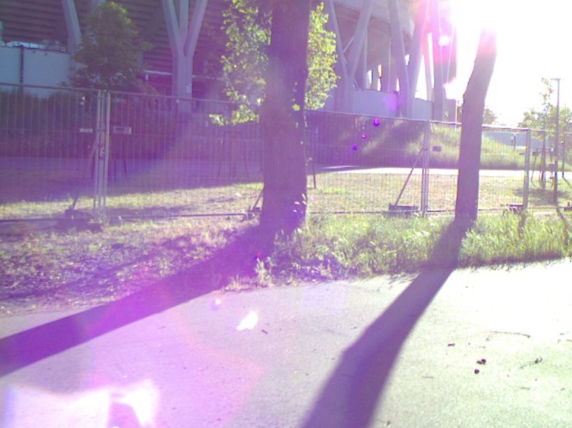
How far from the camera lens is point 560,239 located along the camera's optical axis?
1151cm

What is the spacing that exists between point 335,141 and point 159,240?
156 feet

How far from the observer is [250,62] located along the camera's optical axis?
10.1 m

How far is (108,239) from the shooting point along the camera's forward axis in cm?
970

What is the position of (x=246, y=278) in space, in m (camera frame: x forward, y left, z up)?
(8.07, 0.40, -0.63)

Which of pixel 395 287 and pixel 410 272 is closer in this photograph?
pixel 395 287

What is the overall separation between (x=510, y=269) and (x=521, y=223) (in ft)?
12.0

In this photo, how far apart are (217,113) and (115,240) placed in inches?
79.9

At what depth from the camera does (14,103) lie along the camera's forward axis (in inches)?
1862

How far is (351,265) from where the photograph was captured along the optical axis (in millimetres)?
9118

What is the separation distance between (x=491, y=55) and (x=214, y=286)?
7.04 m

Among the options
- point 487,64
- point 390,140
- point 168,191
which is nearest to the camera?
point 487,64

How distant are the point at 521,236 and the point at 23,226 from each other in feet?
23.8

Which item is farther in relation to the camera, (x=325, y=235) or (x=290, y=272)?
(x=325, y=235)

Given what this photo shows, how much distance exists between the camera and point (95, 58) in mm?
21652

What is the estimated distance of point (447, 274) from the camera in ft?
28.9

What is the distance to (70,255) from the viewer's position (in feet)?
27.7

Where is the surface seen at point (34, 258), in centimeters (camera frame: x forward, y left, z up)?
(825, 259, -44)

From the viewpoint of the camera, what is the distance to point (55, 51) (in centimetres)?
5489

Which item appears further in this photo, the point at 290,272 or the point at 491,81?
the point at 491,81

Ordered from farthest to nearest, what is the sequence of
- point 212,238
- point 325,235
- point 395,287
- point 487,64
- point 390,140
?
point 390,140 → point 487,64 → point 325,235 → point 212,238 → point 395,287

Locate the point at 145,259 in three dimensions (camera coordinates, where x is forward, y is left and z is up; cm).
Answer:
(856, 152, -47)

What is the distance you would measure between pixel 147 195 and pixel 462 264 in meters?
10.1
